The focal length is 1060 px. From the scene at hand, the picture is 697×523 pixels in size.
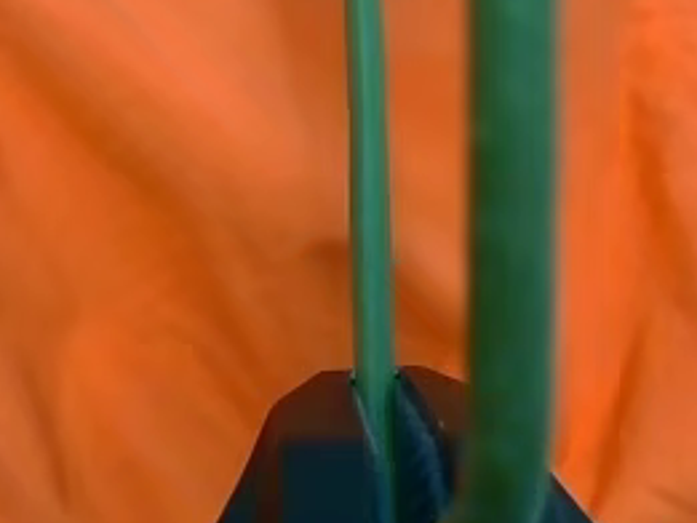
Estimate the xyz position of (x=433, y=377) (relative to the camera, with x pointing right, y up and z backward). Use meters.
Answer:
(0.007, -0.009, -0.085)

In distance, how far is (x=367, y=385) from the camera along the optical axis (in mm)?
89

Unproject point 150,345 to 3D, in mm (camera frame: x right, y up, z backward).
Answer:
(-23, -10, -120)

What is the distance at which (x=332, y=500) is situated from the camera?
0.071 m

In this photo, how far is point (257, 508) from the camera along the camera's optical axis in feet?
0.235

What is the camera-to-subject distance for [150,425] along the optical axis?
0.119m

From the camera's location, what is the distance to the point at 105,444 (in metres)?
0.118

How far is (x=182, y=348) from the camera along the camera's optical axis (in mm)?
121

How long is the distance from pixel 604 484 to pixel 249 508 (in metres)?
0.074

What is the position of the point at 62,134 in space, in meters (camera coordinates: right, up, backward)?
(-0.033, 0.015, -0.119)

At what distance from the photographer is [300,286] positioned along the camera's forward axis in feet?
0.394

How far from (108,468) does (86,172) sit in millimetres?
34

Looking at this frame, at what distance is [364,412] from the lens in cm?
8.3

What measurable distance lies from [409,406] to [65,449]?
5.3 centimetres

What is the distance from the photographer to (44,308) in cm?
11.9
